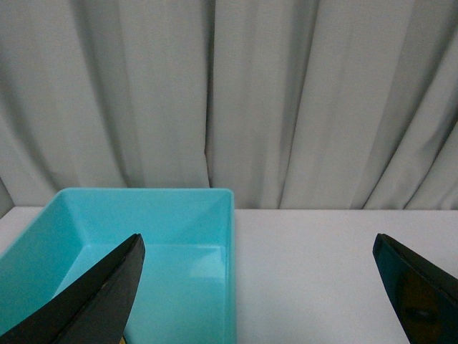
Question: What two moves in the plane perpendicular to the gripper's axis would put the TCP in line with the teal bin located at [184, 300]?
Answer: left by 0.065 m / down by 0.251 m

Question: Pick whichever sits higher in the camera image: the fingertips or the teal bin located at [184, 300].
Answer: the fingertips

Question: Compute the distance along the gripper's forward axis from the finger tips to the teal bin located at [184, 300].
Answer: approximately 0.159 m

